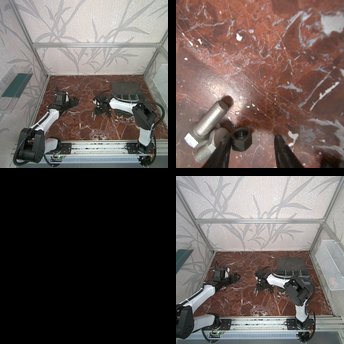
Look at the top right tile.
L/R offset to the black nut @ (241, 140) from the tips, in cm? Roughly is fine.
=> Left 1 cm.
